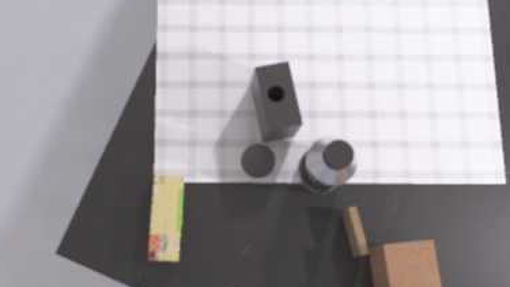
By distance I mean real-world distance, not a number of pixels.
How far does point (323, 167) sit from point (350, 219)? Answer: Approx. 9cm.
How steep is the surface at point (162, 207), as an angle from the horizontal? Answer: Approx. 0 degrees.
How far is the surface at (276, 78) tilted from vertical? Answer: Approx. 89 degrees.
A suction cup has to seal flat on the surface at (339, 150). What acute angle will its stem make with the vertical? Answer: Approx. 0 degrees.
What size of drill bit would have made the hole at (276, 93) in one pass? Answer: Approx. 2cm.
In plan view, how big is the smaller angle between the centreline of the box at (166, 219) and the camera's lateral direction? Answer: Approx. 88 degrees.
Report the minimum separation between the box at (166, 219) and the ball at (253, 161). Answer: Approx. 7cm.
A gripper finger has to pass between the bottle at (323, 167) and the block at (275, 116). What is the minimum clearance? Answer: Approx. 2cm.
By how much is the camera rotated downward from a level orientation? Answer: Approx. 77 degrees.
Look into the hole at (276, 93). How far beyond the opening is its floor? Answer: Approx. 4cm.
